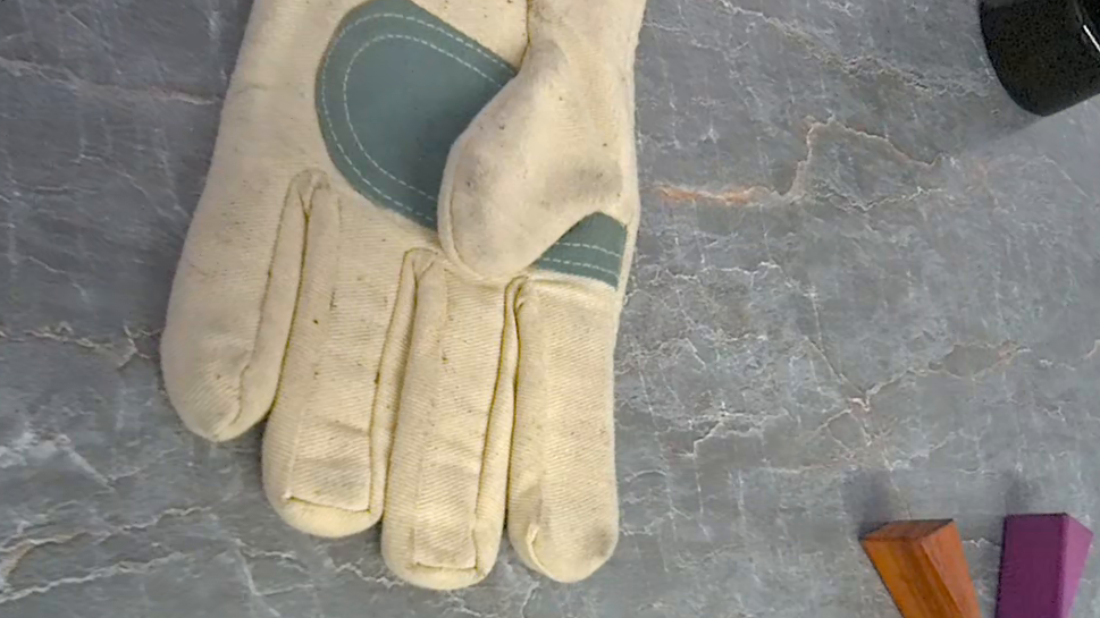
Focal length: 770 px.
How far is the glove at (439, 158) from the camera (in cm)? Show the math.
Actual size ≈ 13.1 cm
Edges: (217, 140), (635, 174)
Apparent size = √((635 - 217)² + (174 - 140)²) = 419 px
Depth = focal length × actual size / apparent size = 770 × 13.1 / 419 = 24.1 cm
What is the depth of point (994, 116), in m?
0.446
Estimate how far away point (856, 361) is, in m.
0.346
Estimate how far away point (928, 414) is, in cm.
36.9
